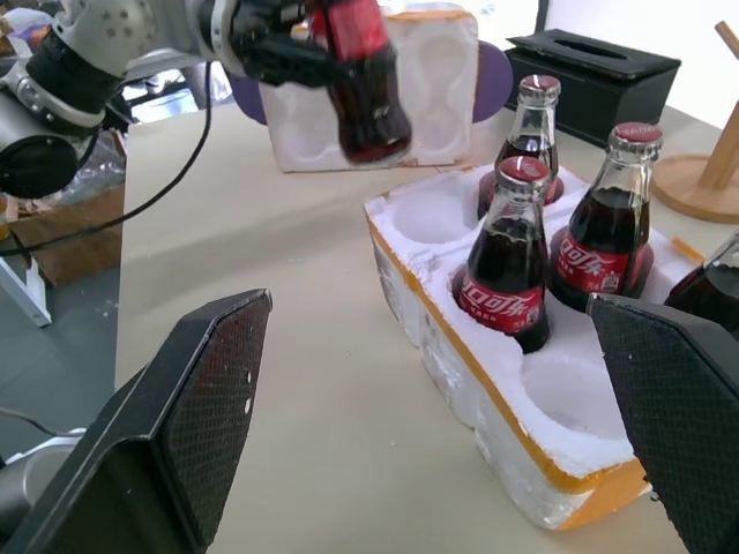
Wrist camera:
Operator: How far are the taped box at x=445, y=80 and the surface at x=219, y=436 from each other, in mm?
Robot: 531 mm
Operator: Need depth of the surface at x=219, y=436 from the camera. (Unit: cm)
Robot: 7.1 cm
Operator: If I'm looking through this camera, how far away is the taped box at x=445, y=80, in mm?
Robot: 524 mm
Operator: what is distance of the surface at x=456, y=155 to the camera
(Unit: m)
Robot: 0.592 m
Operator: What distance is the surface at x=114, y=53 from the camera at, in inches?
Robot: 12.4 in
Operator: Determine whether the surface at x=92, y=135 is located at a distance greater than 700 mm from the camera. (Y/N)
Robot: N
